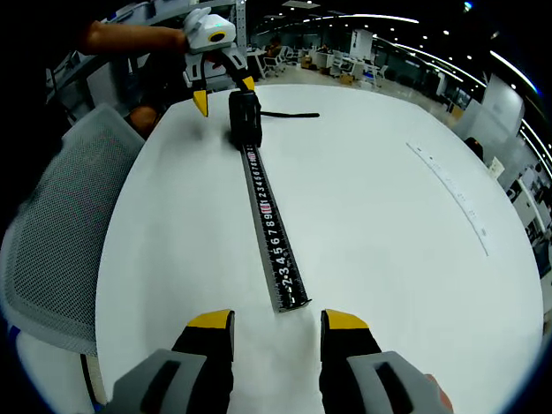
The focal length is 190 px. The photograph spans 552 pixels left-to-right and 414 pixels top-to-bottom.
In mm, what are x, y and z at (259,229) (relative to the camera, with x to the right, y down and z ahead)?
(-17, 22, 188)

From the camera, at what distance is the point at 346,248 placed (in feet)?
0.581

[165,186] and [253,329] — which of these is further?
[165,186]

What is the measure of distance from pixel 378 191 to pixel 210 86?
1127 millimetres

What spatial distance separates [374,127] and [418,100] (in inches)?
194.11

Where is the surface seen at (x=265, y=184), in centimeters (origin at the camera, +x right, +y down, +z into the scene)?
(-1.3, -2.7, 22.1)

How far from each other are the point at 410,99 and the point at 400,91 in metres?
0.438

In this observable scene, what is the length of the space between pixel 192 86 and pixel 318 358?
409 millimetres

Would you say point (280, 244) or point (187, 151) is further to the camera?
point (187, 151)

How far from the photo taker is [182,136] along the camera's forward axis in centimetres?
32.7

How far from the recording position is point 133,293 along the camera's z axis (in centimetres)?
13.7

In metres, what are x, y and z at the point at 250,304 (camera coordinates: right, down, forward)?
(-0.022, 0.082, 0.143)

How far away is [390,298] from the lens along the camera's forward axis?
0.463 ft

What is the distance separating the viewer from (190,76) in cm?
24.3

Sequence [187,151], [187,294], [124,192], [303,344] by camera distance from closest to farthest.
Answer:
[303,344], [187,294], [124,192], [187,151]

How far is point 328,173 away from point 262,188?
0.096m

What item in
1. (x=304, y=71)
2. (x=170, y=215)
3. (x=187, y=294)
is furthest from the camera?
(x=304, y=71)

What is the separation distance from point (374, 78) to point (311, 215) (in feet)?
16.424

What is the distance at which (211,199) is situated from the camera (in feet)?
0.708

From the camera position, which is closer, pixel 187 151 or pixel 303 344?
pixel 303 344

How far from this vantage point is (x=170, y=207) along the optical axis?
209 mm

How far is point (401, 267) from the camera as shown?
161 millimetres

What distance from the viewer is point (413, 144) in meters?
0.341
